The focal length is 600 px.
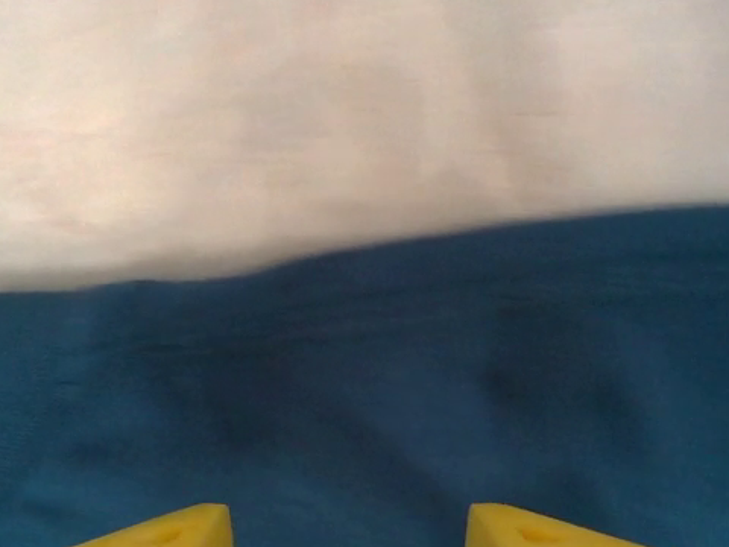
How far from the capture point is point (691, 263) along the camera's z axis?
102 millimetres

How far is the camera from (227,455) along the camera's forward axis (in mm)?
107

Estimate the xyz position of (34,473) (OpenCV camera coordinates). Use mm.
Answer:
(-60, 36, 104)

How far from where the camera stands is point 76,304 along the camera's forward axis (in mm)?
98

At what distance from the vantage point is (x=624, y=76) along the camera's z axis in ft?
0.316

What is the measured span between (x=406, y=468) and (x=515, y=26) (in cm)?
7.6

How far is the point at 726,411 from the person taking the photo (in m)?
0.107

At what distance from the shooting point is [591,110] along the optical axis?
0.319ft

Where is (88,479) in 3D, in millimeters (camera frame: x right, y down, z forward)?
(-50, 37, 104)

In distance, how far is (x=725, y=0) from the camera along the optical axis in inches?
3.74

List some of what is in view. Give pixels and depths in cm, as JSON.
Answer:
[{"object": "navy shirt", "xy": [476, 386], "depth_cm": 10.5}]

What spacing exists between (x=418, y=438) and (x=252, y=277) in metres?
0.041

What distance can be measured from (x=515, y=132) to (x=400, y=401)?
0.161ft

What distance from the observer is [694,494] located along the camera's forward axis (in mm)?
111

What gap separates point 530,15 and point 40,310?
0.092 m
